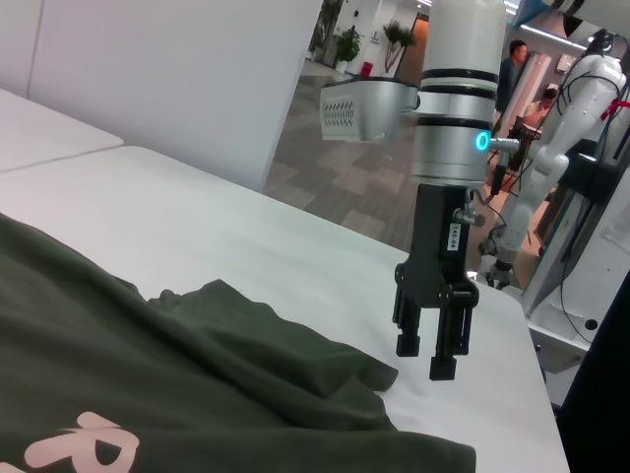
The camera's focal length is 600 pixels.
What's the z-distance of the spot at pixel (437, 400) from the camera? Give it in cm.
49.0
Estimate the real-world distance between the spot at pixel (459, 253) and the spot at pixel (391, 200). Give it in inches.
147.5
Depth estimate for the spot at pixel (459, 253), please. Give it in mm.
432
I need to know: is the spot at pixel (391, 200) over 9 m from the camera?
No
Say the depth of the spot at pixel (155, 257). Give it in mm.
562
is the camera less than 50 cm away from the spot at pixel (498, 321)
No
